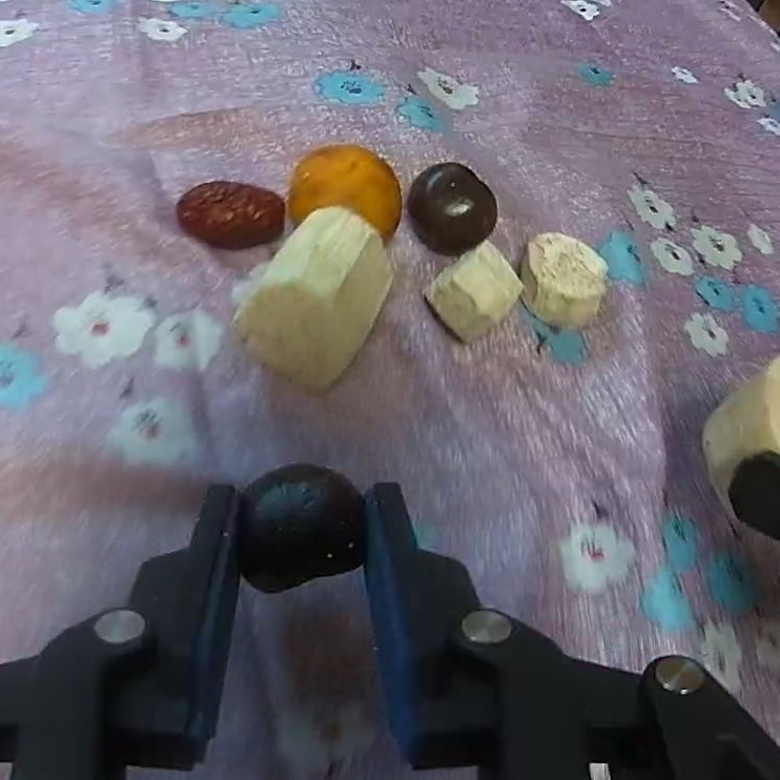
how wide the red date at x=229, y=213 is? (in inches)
About 0.8 inches
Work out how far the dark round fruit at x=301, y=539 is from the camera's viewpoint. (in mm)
About 109 millimetres
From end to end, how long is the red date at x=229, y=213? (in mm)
About 30 millimetres
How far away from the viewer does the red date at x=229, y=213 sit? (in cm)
About 17.3 centimetres
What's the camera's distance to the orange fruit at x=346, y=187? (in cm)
About 16.7 centimetres
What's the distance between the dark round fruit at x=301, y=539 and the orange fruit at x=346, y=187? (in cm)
About 9.5 centimetres
